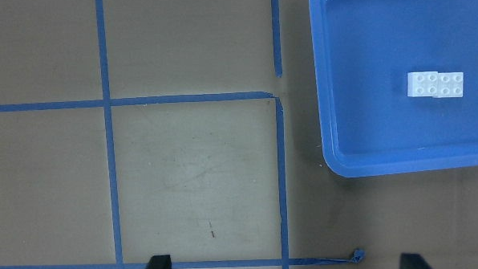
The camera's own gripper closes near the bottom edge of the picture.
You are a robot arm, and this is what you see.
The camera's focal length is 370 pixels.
Q1. Please report the left/right offset of the blue tray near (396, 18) from the gripper.
(A) left by 6.8 inches
(B) right by 6.8 inches
A1. (B)

Q2. The blue tray: how far in front of the fingers, along the direction the hand points?
(A) 9.3 inches
(B) 14.0 inches
A2. (B)

Q3. Vertical misalignment, gripper frame, to the blue tray: how much and which way?
(A) up by 6.4 inches
(B) down by 6.4 inches
A3. (A)

